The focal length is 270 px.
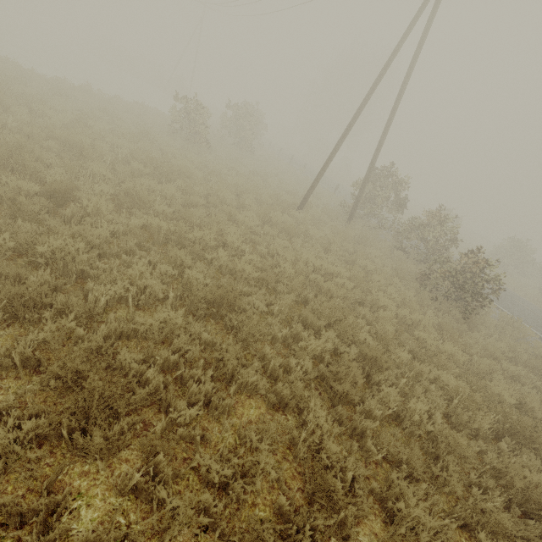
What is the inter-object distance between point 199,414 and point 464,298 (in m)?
9.83

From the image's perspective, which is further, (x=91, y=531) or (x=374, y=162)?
(x=374, y=162)

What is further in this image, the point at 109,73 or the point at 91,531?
the point at 109,73

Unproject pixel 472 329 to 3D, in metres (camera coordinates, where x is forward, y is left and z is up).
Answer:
(9.50, -7.08, -2.03)

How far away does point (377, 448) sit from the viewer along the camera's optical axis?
4016 millimetres

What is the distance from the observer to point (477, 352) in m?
8.07

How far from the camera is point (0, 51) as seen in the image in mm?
18688

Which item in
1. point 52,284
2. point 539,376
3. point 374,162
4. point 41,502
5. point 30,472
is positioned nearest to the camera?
point 41,502

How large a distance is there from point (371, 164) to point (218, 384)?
13.3 metres

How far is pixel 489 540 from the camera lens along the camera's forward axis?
3238mm

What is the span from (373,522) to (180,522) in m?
2.39

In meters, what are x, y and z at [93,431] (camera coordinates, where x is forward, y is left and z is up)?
(2.69, 1.76, -1.59)

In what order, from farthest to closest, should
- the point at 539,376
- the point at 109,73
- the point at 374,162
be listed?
the point at 109,73 → the point at 374,162 → the point at 539,376

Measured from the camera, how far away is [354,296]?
7.83 meters

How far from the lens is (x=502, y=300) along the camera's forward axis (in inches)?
572

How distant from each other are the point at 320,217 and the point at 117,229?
1018cm

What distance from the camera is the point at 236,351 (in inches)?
158

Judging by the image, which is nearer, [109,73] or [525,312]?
[525,312]

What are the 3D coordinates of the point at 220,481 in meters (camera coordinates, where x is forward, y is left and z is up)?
(3.04, 0.57, -2.36)
